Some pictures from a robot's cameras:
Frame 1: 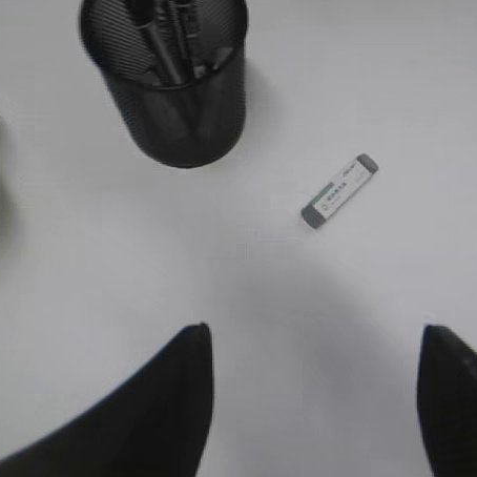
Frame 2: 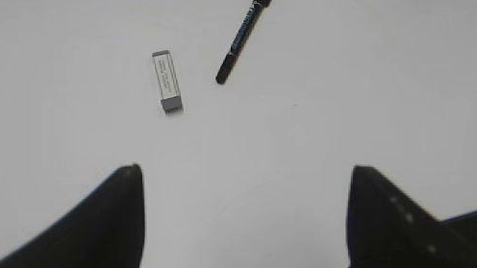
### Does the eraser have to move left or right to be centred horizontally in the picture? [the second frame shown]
right

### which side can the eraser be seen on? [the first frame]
right

